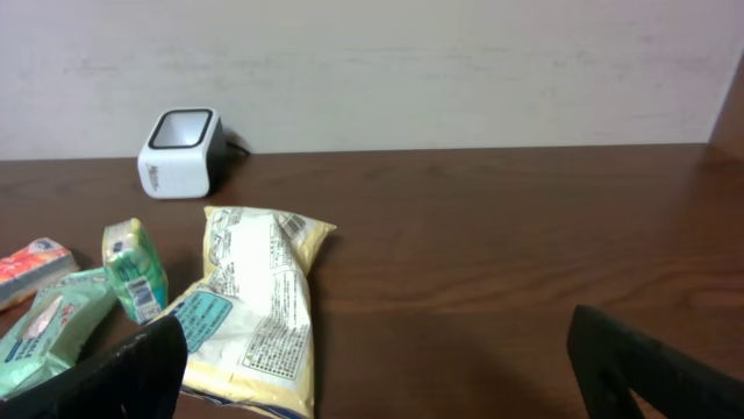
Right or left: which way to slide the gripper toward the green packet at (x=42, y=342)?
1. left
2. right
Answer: 1
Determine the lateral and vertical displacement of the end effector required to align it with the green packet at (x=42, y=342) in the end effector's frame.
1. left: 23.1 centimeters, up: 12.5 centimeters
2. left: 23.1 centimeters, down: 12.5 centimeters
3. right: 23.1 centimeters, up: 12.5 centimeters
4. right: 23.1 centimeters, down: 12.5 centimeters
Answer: 2
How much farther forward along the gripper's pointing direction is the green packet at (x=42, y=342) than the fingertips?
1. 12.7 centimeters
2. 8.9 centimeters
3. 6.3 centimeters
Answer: 1
